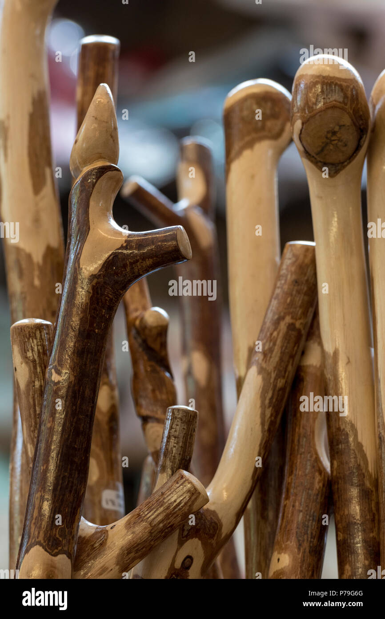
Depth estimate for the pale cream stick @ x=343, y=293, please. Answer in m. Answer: The pale cream stick @ x=343, y=293 sits about 0.517m away.
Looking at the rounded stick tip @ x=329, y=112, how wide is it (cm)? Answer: roughly 4.0cm
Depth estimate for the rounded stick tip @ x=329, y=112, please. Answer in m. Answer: 0.488m from the camera.
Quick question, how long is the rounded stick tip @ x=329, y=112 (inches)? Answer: Maybe 2.5in.
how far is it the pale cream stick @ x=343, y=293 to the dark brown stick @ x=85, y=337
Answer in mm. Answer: Approximately 147mm.
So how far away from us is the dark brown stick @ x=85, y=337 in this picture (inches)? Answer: 18.0in from the camera.
